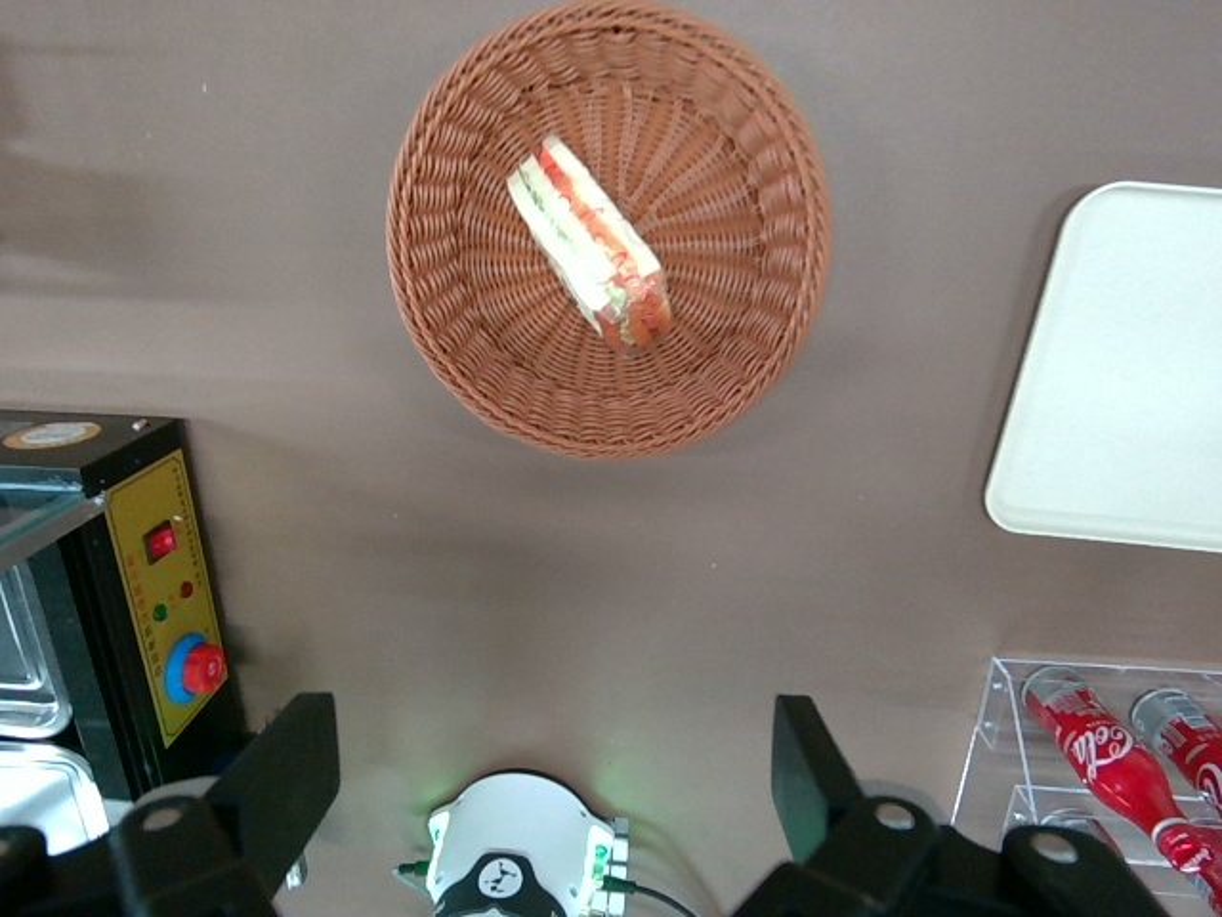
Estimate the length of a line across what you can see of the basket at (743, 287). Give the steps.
Actual size ≈ 29.4 cm
Edge pixels: (386, 229), (829, 229)
Size in pixels = 829 − 386 = 443 px
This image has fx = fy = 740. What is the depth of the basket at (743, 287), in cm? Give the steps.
Depth = focal length × actual size / size in pixels = 740 × 29.4 / 443 = 49.1 cm
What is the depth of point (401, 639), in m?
0.687
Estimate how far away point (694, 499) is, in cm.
61.5
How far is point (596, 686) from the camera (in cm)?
69.2
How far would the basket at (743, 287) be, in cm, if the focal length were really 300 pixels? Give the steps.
Depth = focal length × actual size / size in pixels = 300 × 29.4 / 443 = 19.9 cm
